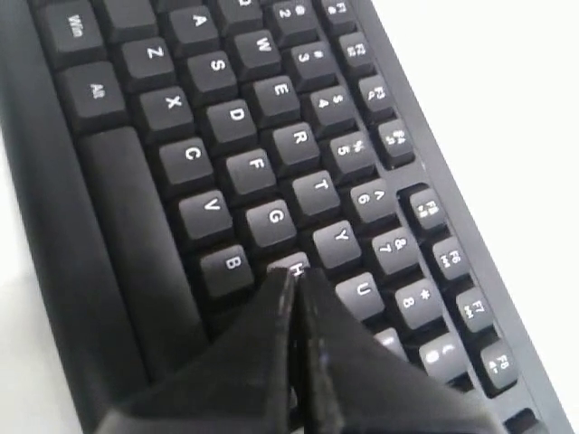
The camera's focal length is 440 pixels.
- Which way and how far, horizontally and vertically, to line the fingers up with the keyboard at (200, 146), in cm? Number only. Use signs: + is left and down.
= [+3.0, -3.8]
- From the tips of the fingers, how far forward along the approach axis is the keyboard at (200, 146), in cm? Number only.
= 4.4
